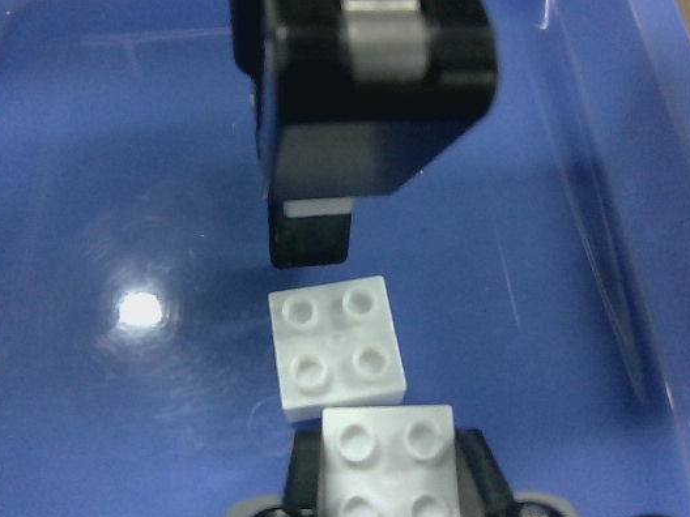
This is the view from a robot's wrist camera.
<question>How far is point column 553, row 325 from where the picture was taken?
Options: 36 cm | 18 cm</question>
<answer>18 cm</answer>
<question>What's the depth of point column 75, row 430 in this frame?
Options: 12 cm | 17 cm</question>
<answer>17 cm</answer>
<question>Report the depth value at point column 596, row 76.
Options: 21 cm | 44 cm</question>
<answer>21 cm</answer>
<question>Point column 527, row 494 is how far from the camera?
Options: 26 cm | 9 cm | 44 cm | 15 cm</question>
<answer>15 cm</answer>
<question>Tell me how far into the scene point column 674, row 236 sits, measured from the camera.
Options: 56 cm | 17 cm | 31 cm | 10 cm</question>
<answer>17 cm</answer>
